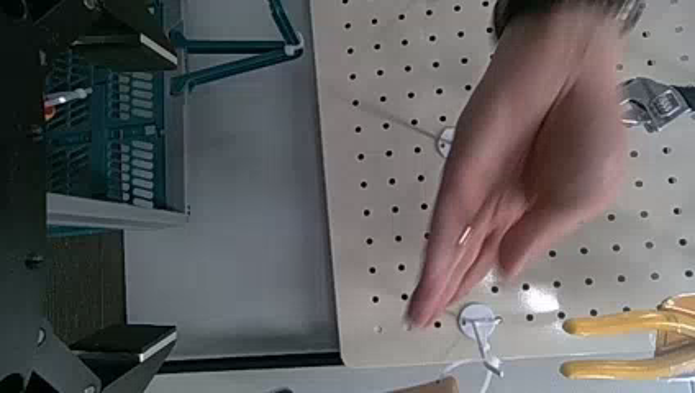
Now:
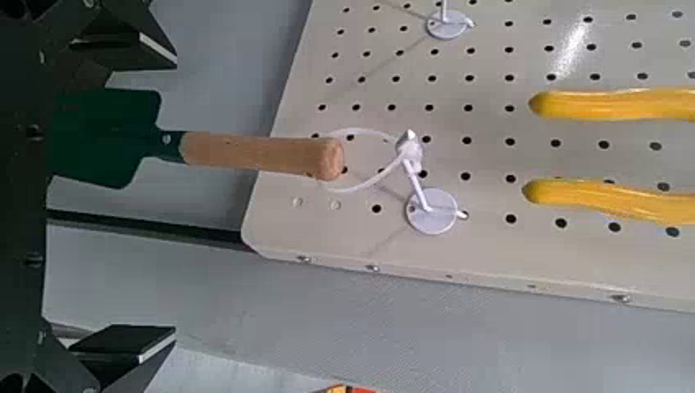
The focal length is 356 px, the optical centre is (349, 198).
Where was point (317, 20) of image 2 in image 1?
[335, 144]
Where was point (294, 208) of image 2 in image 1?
[377, 334]
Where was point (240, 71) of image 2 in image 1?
[265, 188]
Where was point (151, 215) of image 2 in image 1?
[245, 341]
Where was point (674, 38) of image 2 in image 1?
[627, 152]
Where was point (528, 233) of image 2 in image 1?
[541, 327]
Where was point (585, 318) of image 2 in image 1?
[575, 359]
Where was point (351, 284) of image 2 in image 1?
[424, 366]
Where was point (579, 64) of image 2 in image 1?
hidden
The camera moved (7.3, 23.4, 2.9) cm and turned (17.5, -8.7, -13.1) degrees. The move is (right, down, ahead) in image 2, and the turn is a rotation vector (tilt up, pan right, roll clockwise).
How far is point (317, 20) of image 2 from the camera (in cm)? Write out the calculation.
In image 1: (335, 144)
Lens distortion: small
Corrected for the turn = (335, 144) rotated by (-17.5, 8.7, 13.1) degrees = (389, 257)
Disparity in y = 257 - 20 = 237 px
Pixels from centre = 257 - 198 = 59 px
Depth = (focal length × move down - pixels from centre × move ahead) / disparity = (356 × 23.4 - 59 × 2.9) / 237 = (8330.4 - 171.1) / 237 = 8159.3 / 237 = 34.4 cm
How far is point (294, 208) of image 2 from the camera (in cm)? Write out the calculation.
In image 1: (377, 334)
Lens distortion: small
Corrected for the turn = (377, 334) rotated by (-17.5, 8.7, 13.1) degrees = (390, 495)
Disparity in y = 495 - 208 = 287 px
Pixels from centre = 495 - 198 = 297 px
Depth = (focal length × move down - pixels from centre × move ahead) / disparity = (356 × 23.4 - 297 × 2.9) / 287 = (8330.4 - 861.3) / 287 = 7469.1 / 287 = 26.0 cm
